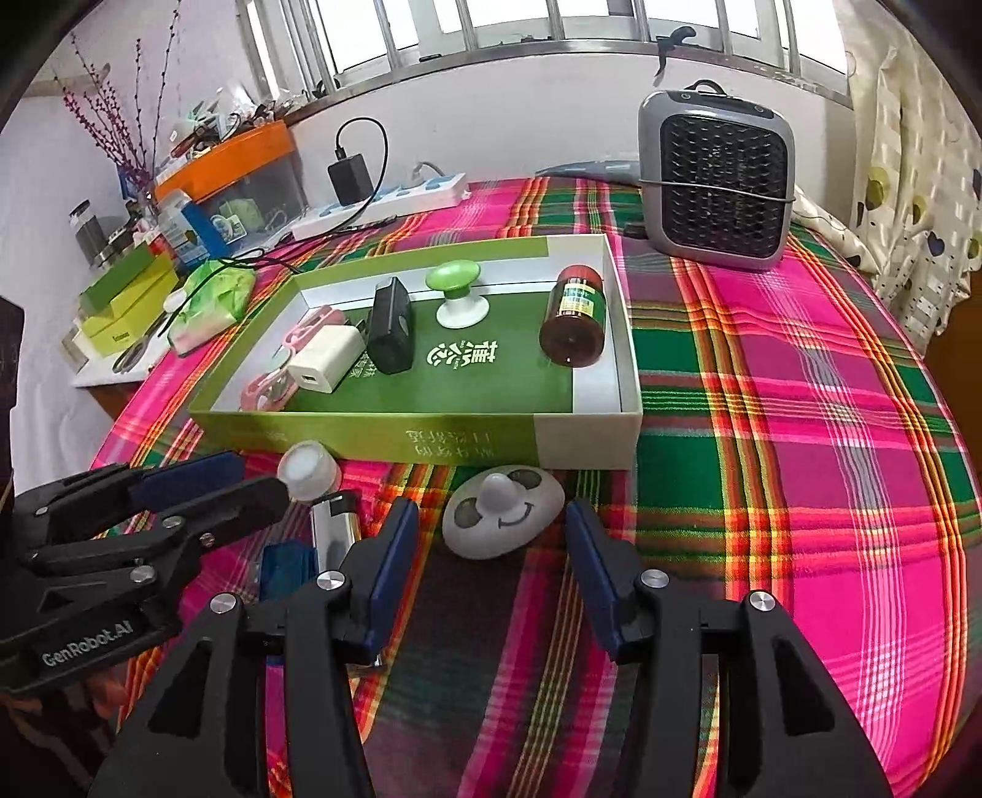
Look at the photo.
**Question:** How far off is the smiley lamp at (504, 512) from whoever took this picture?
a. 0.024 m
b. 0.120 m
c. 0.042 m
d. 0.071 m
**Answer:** b

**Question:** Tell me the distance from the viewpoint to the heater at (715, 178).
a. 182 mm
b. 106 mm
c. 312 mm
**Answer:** a

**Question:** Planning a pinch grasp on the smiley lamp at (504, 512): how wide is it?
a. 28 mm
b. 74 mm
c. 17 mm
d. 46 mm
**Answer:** a

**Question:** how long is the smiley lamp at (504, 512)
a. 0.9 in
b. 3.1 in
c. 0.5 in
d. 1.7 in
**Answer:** d

